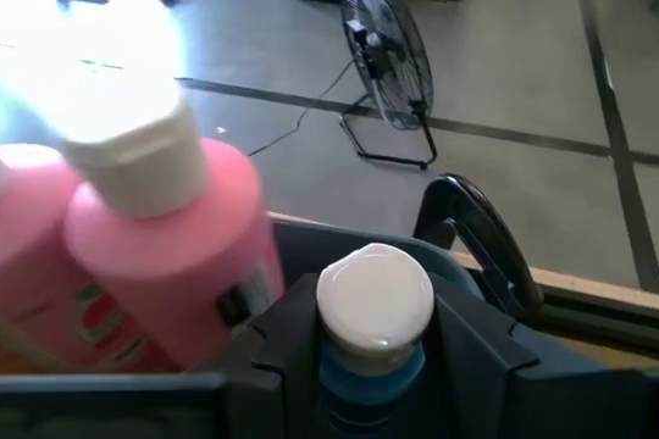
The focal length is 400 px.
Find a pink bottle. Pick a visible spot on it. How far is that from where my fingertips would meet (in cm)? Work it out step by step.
Where the fingertips would meet: pixel (375, 286), depth ≈ 10.9 cm
Pink bottle: pixel (167, 235), depth ≈ 9.3 cm
Forward = object depth - fingertip depth = 9.3 - 10.9 = -1.6 cm
Right of the fingertips ≈ -5.1 cm
Down from the fingertips ≈ -1.4 cm
Distance = √(forward² + right² + down²) = √((-1.6)² + (-5.1)² + (-1.4)²) = 5.5 cm
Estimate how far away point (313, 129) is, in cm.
164.0
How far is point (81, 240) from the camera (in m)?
0.10
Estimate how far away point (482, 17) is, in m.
2.35
